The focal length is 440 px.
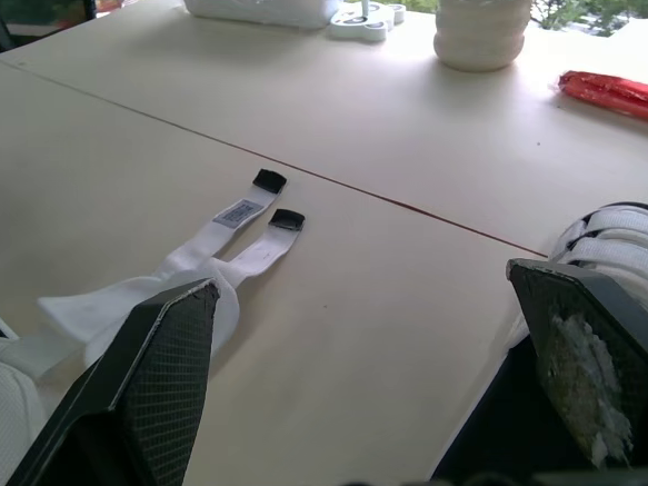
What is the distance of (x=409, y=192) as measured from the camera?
1.044ft

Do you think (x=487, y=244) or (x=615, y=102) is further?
(x=615, y=102)

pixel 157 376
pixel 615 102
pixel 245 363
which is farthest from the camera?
pixel 615 102

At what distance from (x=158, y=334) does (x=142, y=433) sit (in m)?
0.015

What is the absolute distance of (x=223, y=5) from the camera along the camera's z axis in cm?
62.4

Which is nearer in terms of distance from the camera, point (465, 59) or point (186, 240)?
point (186, 240)

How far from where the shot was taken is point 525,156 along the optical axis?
1.123 feet

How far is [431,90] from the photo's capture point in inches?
17.07

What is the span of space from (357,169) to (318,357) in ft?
0.552

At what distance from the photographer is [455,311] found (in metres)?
0.239

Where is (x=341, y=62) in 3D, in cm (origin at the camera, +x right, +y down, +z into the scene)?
(2.0, -20.5, 49.7)

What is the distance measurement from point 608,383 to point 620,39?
1.750ft

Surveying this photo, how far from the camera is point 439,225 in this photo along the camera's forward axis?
29.0 cm

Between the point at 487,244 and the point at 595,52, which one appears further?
the point at 595,52

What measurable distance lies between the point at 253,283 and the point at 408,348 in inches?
3.97

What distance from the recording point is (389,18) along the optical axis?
1.811 ft

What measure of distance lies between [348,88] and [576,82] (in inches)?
8.54

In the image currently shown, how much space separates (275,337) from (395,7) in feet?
1.688

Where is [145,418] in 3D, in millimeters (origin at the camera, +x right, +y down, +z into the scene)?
(-27, 26, 64)

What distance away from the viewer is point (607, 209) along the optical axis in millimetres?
200

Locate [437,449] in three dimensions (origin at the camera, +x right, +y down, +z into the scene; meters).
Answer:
(0.050, 0.091, 0.187)

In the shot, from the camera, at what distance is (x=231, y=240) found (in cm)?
29.5

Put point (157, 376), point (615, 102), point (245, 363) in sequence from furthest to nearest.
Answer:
1. point (615, 102)
2. point (245, 363)
3. point (157, 376)
